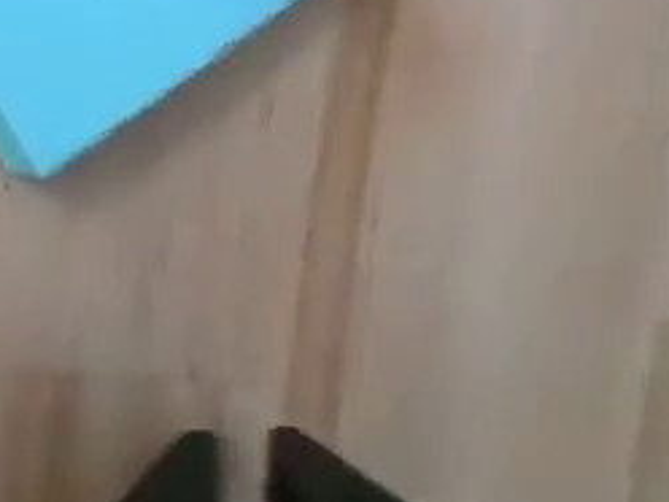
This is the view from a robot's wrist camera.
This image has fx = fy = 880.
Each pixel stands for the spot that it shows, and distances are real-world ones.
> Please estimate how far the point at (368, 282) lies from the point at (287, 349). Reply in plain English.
Taking depth into account, the point at (368, 282) and the point at (287, 349) are 1.7 cm apart.
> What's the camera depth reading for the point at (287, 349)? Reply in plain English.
The distance from the camera to the point at (287, 349) is 11.7 cm.
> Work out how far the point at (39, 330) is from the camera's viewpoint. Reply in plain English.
The z-distance from the camera to the point at (39, 330) is 9.1 cm.
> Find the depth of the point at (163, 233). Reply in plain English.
The picture puts the point at (163, 233) at a depth of 10.2 cm.
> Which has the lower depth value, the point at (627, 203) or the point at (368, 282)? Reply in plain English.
Measured from the camera, the closer of the point at (627, 203) and the point at (368, 282) is the point at (368, 282).
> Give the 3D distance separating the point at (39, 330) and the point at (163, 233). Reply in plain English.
The distance of the point at (39, 330) from the point at (163, 233) is about 1.9 cm.
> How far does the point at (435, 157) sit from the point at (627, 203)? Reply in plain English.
The estimated distance from the point at (435, 157) to the point at (627, 203) is 5.6 cm.
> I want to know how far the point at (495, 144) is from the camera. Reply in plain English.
The depth of the point at (495, 144) is 14.7 cm.
